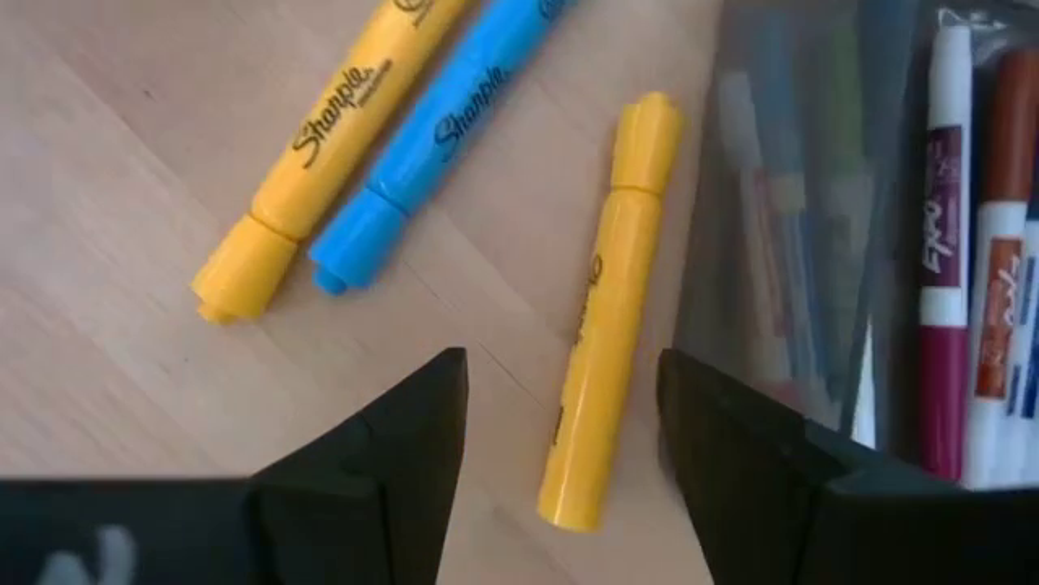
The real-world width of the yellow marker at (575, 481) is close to 1.5cm.
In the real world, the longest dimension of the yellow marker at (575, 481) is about 11.8cm.
